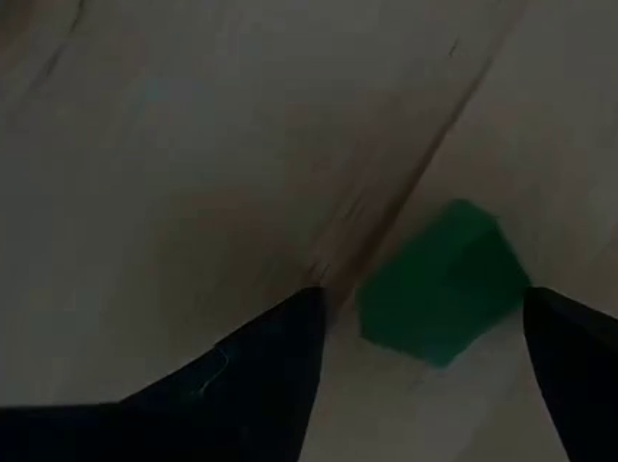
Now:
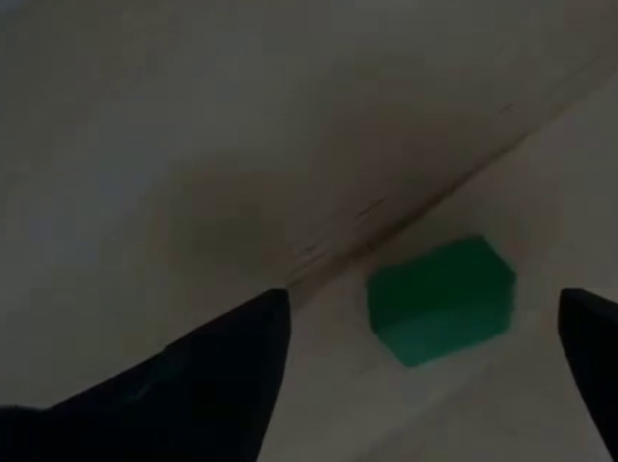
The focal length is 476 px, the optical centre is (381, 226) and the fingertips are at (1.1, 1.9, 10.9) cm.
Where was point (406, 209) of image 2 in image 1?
[400, 184]
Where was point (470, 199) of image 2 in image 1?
[454, 156]
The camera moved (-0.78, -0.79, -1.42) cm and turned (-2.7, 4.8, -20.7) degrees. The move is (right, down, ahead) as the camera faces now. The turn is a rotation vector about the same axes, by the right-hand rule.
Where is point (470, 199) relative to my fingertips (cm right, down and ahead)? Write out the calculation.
Same point in image 1: (454, 156)
Lens distortion: small
Corrected for the turn = (454, 156) rotated by (2.7, -4.8, 20.7) degrees = (439, 158)
Shift in y = 158 - 199 = -41 px
Pixels from centre = 158 - 226 = -68 px
Depth = (focal length * move down - pixels from centre * move ahead) / shift = (476 * (-0.79) - (-68) * (-1.42)) / (-41) = (-376.04 - 96.56) / (-41) = -472.6 / (-41) = 11.5 cm
Right of the camera = (x - centre x) * depth / focal length = (470 - 381) * 11.5 / 476 = 2.2 cm
Down from the camera = (y - centre y) * depth / focal length = (199 - 226) * 11.5 / 476 = -0.7 cm
From the fingertips = (right, down, depth) - fingertips = (2.2, -0.7, 11.5) - (1.1, 1.9, 10.9) = (1.1, -2.6, 0.6) cm
Is that point where the fingertips would close? no
